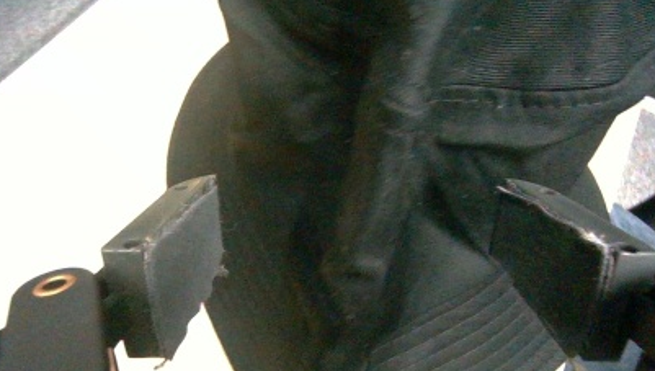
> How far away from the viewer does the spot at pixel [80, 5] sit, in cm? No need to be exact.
approx. 113 cm
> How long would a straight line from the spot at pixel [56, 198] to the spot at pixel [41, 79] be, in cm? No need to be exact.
approx. 13 cm
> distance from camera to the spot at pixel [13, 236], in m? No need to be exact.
approx. 0.30 m
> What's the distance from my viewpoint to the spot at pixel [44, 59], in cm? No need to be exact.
approx. 35 cm
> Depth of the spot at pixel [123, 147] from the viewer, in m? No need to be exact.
approx. 0.33 m
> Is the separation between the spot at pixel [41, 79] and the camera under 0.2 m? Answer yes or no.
no
